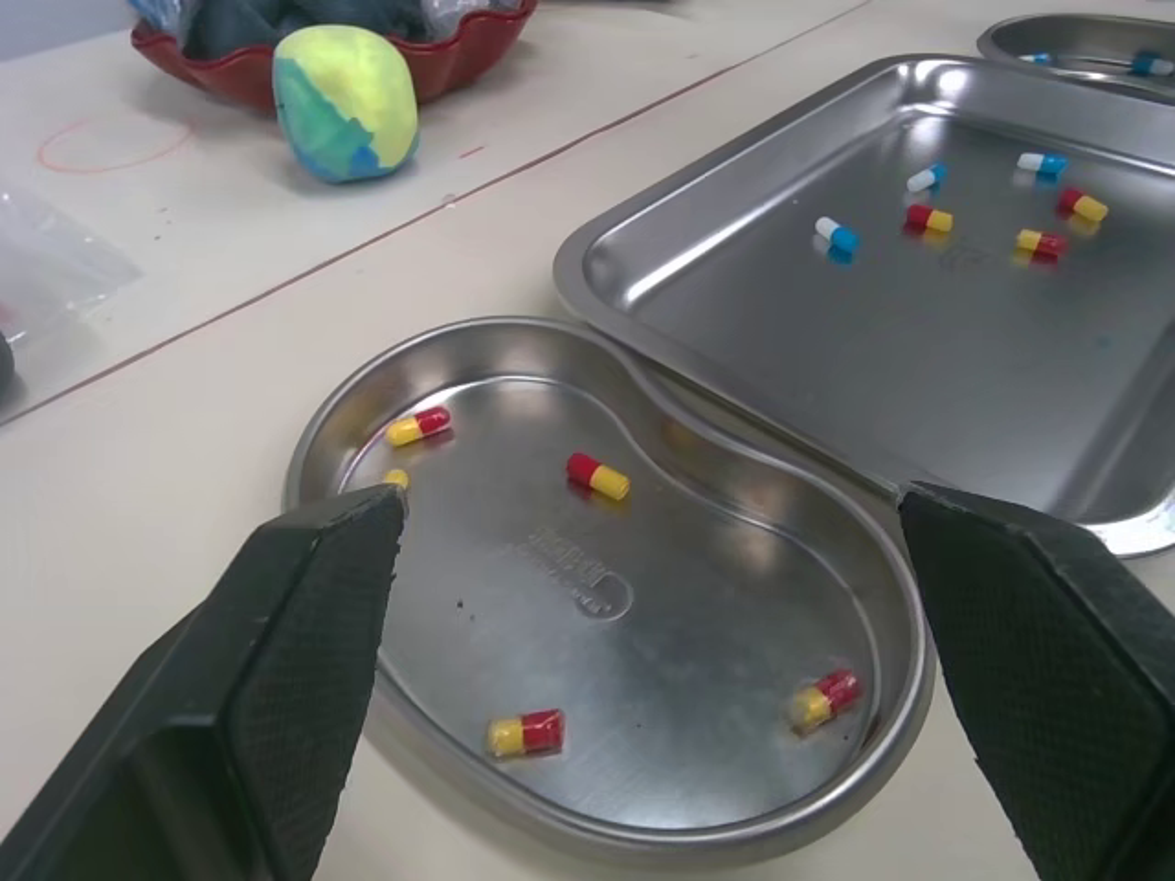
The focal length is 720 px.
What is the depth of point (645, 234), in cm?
28.5
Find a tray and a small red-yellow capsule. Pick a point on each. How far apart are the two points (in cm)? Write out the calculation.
Tray: at (667, 613), depth: about 18.4 cm
Small red-yellow capsule: at (593, 476), depth: about 21.1 cm
Gap across the image: about 3.9 cm
Depth gap = 21.1 - 18.4 = 2.7 cm
Distance = sqrt(gap across the image^2 + depth gap^2) = sqrt(3.9^2 + 2.7^2) = 4.7 cm
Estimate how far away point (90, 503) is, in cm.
21.3
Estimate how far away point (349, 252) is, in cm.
30.9
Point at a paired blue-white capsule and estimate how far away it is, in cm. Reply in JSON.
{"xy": [838, 237], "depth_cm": 29.8}
